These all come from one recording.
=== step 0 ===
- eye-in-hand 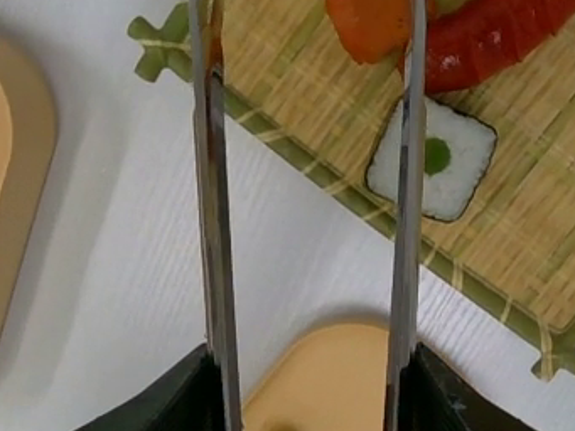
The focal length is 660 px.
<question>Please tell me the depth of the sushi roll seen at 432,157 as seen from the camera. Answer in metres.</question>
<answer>Roughly 0.247 m.</answer>
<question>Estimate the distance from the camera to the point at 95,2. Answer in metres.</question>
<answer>0.281 m or so.</answer>
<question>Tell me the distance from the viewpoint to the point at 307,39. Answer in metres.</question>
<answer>It's about 0.265 m away.</answer>
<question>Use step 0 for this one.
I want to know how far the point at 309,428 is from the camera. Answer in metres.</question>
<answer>Looks like 0.296 m.</answer>
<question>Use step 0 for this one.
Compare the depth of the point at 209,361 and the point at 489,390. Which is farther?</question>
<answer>My answer is the point at 489,390.</answer>
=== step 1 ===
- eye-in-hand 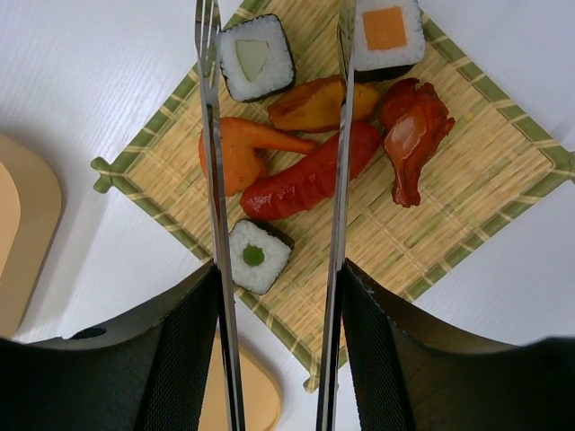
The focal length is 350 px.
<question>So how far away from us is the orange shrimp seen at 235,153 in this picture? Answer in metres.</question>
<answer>Depth: 0.214 m.</answer>
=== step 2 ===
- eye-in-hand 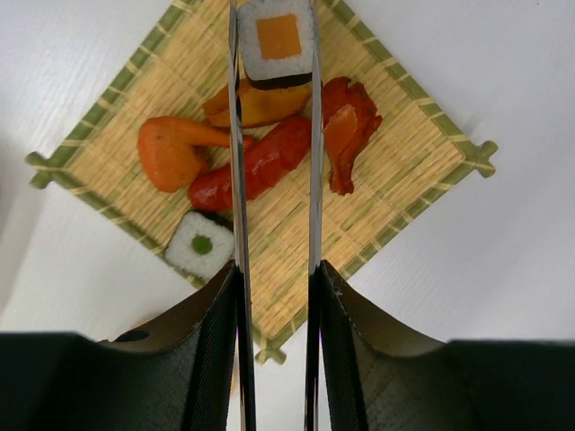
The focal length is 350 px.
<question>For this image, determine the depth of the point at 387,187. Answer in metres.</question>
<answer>I'd estimate 0.248 m.</answer>
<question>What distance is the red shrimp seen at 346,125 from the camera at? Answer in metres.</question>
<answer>I'd say 0.213 m.</answer>
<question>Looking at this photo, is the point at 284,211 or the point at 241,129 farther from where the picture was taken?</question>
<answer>That's the point at 284,211.</answer>
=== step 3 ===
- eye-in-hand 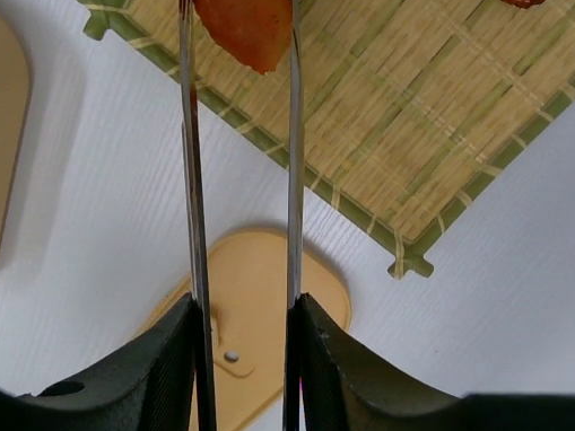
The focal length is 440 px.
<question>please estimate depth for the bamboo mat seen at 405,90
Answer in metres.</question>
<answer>Estimated at 0.233 m.</answer>
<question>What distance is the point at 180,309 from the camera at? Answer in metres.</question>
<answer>Maybe 0.121 m.</answer>
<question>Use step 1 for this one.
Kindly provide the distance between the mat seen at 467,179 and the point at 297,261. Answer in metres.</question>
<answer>Best guess: 0.121 m.</answer>
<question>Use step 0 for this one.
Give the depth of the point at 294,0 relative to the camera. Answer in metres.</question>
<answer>I'd estimate 0.262 m.</answer>
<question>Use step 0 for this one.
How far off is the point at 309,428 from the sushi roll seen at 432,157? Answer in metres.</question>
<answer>~0.136 m</answer>
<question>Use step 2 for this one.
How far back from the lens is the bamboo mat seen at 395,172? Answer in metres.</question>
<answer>It's about 0.245 m away.</answer>
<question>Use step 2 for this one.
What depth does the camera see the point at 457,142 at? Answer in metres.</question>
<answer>The camera is 0.229 m from the point at 457,142.</answer>
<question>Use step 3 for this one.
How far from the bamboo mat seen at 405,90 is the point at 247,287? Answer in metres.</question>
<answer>Close to 0.143 m.</answer>
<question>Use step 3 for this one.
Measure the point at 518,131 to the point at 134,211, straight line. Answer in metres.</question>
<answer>Just about 0.217 m.</answer>
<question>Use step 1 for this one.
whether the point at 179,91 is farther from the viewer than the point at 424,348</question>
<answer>yes</answer>
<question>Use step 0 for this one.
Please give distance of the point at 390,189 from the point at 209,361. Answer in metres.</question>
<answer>Looks like 0.138 m.</answer>
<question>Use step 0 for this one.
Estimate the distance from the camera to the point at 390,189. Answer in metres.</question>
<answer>Roughly 0.249 m.</answer>
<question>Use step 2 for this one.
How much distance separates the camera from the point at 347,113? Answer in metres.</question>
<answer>Its depth is about 0.210 m.</answer>
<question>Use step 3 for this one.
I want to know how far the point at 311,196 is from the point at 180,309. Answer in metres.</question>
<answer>Best guess: 0.148 m.</answer>
